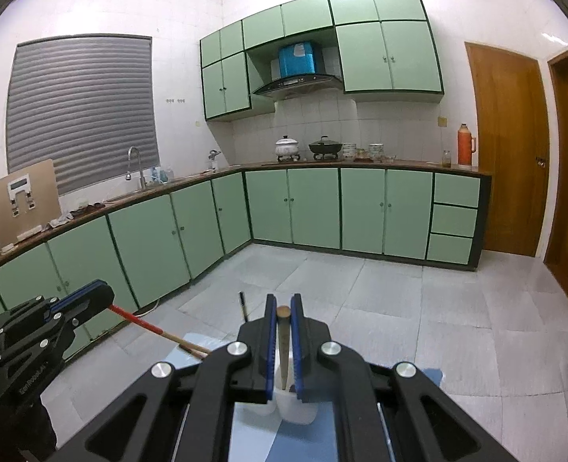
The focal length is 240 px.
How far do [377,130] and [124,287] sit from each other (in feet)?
7.932

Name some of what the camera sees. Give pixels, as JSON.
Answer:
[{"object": "dark utensil handle", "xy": [243, 306]}, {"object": "worktop", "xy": [282, 459]}, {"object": "plain wooden chopstick", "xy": [283, 340]}]

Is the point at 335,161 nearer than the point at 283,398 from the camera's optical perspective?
No

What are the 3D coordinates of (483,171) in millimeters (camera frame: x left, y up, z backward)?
(-1451, 457, -1287)

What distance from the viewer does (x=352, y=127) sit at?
212.6cm

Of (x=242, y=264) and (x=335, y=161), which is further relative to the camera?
(x=242, y=264)

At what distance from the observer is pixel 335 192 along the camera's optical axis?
1.895 metres

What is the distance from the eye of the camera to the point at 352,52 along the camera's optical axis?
1.466m

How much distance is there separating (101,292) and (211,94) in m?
2.675

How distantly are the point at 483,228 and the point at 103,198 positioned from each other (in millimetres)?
2954

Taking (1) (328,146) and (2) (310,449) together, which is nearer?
(2) (310,449)

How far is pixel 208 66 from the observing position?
6.934 ft

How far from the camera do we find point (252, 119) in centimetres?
260.5

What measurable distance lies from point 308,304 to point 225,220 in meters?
1.088

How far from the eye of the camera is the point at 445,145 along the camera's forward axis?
5.707ft

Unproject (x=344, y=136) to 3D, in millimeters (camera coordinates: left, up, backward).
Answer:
(-587, 923, -2189)

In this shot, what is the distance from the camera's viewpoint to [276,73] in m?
2.255

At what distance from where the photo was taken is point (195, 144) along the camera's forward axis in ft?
7.676
